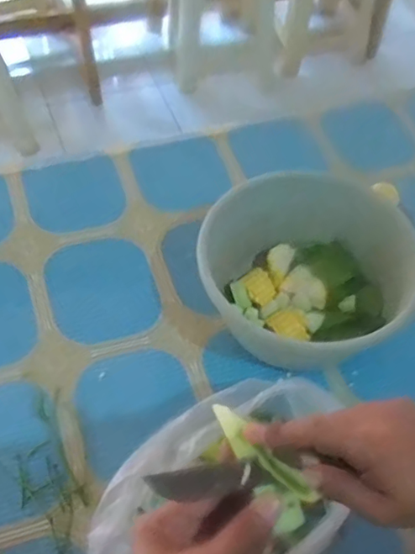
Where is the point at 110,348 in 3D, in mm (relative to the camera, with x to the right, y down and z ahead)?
(-116, 88, 653)

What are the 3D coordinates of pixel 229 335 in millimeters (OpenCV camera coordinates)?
(27, 71, 639)

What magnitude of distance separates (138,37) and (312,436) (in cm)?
241.7

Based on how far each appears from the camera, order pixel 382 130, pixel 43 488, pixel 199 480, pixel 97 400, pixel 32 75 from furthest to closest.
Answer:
pixel 32 75 → pixel 382 130 → pixel 97 400 → pixel 43 488 → pixel 199 480

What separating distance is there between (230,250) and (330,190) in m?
0.142

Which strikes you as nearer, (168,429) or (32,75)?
(168,429)

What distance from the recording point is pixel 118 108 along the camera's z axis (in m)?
2.052

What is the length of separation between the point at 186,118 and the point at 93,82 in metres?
0.345

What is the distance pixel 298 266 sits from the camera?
68.2 cm

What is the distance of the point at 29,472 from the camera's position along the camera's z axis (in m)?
0.560

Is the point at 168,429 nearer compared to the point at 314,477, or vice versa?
the point at 314,477

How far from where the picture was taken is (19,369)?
631mm

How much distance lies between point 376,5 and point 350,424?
2210 millimetres

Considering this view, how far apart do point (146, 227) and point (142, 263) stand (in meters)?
0.065

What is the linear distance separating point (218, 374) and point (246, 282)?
12.3cm

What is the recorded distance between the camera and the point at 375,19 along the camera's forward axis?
2.210 m

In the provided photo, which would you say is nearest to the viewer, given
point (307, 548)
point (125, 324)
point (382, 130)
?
point (307, 548)

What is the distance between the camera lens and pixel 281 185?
2.226 ft

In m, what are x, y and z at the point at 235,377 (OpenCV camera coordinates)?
(0.033, 0.118, 0.624)

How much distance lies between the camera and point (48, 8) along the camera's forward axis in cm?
237.6

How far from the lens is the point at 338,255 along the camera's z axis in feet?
2.281

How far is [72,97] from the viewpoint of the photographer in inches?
93.33

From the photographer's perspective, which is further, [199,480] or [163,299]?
[163,299]
